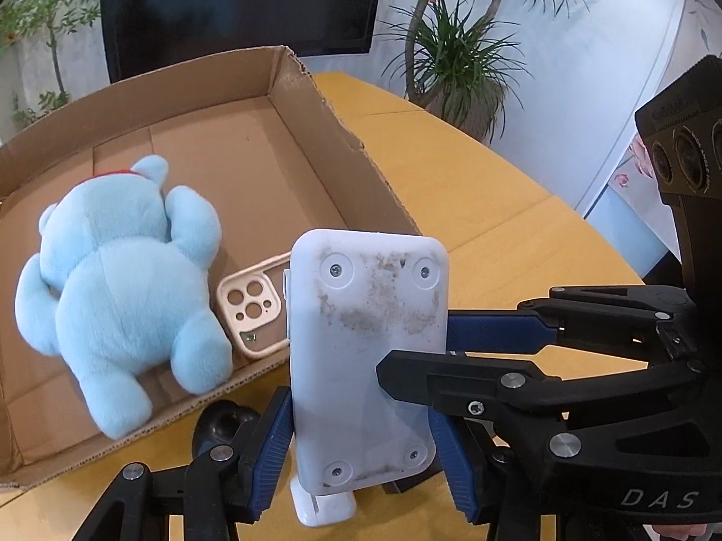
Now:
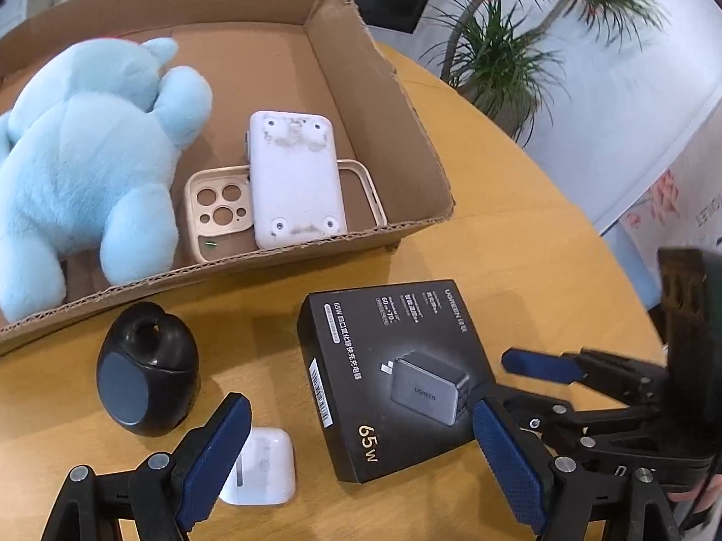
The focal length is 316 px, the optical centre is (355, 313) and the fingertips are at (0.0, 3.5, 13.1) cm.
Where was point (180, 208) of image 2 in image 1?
[221, 318]
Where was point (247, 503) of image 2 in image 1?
[322, 524]
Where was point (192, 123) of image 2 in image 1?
[211, 246]
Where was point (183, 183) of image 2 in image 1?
[215, 293]
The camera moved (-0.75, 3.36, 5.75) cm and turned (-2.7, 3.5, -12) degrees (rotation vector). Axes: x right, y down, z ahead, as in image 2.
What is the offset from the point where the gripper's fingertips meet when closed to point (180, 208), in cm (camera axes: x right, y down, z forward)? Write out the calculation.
In image 1: (221, 318)
Lens distortion: too large to triangulate
Depth ≈ 18.6 cm
Right of the camera ≈ -12.2 cm
Down from the camera ≈ -7.3 cm
From the fingertips = (right, down, depth) − fingertips = (-12.2, -7.3, 18.6) − (0.0, 3.5, 13.1) = (-12.2, -10.8, 5.5) cm
Between the fingers? no
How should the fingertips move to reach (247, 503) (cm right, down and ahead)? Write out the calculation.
In image 1: (322, 524)
Lens distortion: too large to triangulate
Depth ≈ 14.4 cm
Right of the camera ≈ -6.0 cm
Down from the camera ≈ 10.6 cm
From the fingertips = (right, down, depth) − fingertips = (-6.0, 10.6, 14.4) − (0.0, 3.5, 13.1) = (-6.0, 7.1, 1.3) cm
Between the fingers? no
